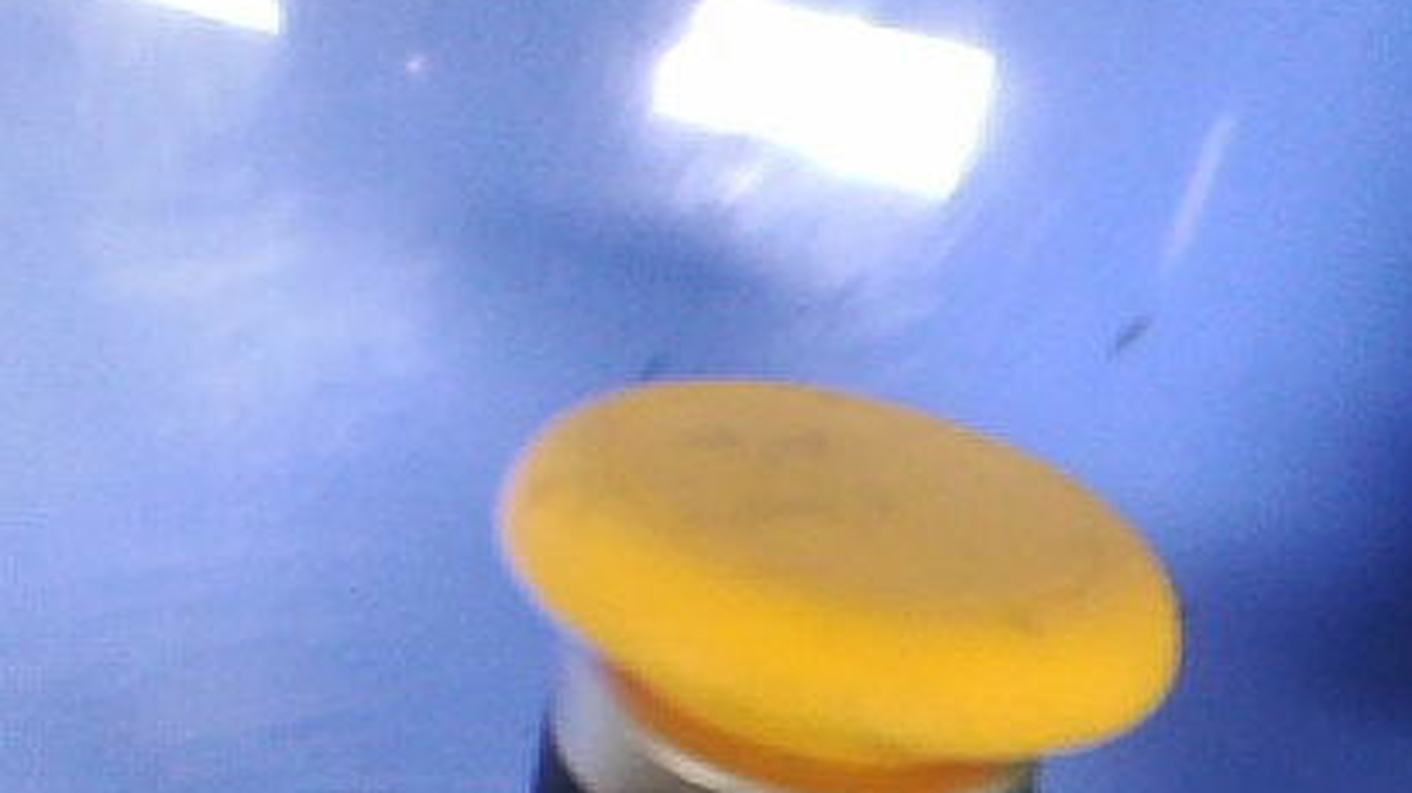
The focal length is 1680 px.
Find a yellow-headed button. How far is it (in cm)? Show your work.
Position in the image: (822, 578)
Edges: (512, 565), (1174, 607)
Apparent size = √((1174 - 512)² + (607 - 565)²) = 663 px
Real size ≈ 4.2 cm
Distance from the camera = focal length · real size / apparent size = 1680 · 4.2 / 663 = 10.6 cm
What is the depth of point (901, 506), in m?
0.111
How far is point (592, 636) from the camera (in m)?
0.102
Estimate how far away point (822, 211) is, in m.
0.166
